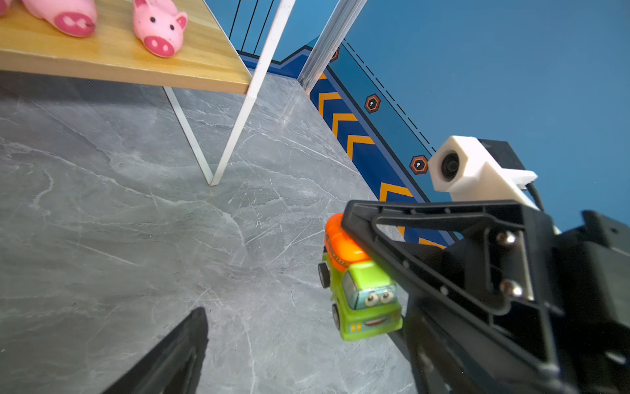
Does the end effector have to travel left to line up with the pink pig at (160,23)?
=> Yes
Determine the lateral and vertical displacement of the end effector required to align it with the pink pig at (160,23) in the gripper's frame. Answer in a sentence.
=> Aligning the claw with the pink pig at (160,23) in the gripper's frame takes 10.0 centimetres left and 11.7 centimetres up.
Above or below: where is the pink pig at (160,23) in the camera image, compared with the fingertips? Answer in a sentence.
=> In the camera image, the pink pig at (160,23) is above the fingertips.
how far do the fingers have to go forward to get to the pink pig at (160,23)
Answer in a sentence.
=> The approach-axis offset between the TCP and the pink pig at (160,23) is 12.0 centimetres.
